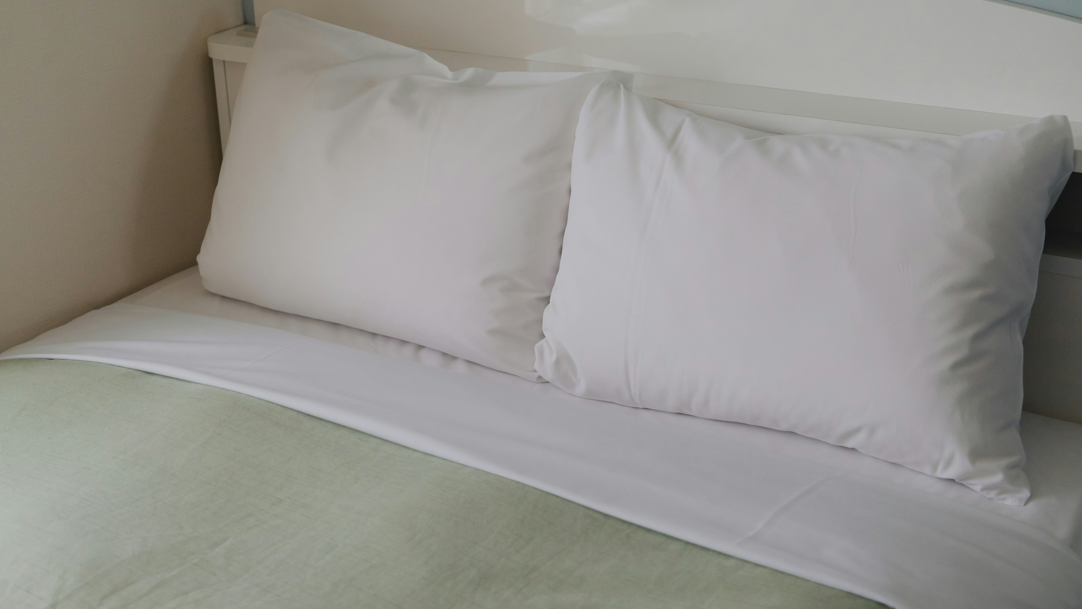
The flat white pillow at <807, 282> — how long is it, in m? 0.63 m
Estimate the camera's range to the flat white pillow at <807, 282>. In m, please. 1.97 m
